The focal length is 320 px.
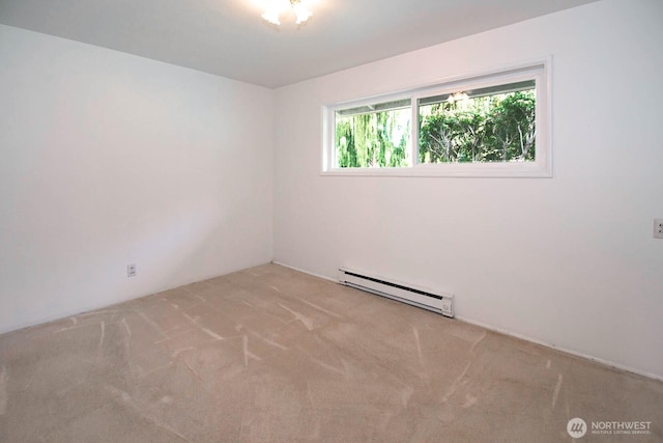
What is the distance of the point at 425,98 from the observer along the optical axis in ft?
9.73

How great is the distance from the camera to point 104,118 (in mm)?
2875

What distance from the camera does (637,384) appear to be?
6.26 feet

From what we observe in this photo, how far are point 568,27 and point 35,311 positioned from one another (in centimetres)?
458

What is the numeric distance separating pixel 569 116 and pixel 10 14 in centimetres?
394

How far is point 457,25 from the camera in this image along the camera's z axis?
2.38 meters

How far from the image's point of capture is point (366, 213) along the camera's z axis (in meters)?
3.38

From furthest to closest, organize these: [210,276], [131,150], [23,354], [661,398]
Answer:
[210,276]
[131,150]
[23,354]
[661,398]

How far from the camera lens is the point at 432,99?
116 inches

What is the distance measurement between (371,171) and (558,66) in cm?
170

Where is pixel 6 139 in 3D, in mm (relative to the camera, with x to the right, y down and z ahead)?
(-2490, -628, 2430)

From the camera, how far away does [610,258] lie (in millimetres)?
2076

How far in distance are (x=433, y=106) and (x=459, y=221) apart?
43.8 inches

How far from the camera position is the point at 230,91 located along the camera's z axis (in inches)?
150

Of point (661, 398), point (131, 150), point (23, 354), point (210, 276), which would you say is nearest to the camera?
point (661, 398)

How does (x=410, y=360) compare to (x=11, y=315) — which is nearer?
(x=410, y=360)

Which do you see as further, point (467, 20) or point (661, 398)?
point (467, 20)

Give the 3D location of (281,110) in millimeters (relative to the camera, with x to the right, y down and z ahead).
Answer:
(-666, -1469, 4199)

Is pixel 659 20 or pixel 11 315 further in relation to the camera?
pixel 11 315

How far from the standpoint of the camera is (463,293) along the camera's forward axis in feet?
8.98

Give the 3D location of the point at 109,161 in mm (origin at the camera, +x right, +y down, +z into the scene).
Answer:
(-2056, -556, 2932)

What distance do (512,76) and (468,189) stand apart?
916mm

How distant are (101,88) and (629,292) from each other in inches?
172
